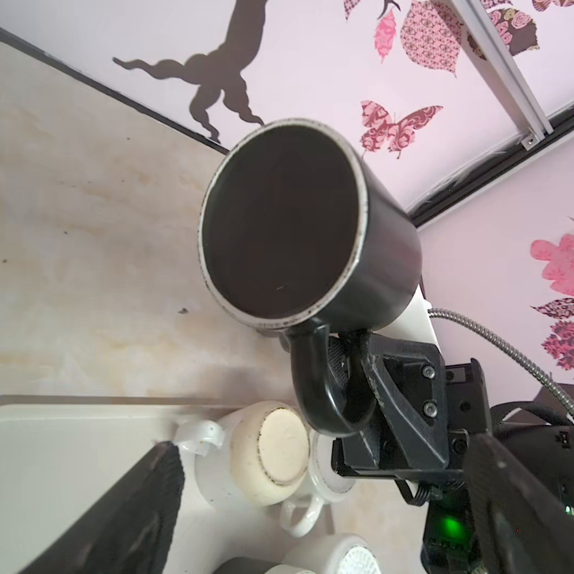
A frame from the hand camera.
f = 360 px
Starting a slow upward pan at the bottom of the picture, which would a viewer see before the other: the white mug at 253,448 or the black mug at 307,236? the white mug
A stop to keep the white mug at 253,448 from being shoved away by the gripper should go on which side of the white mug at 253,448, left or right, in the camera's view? left
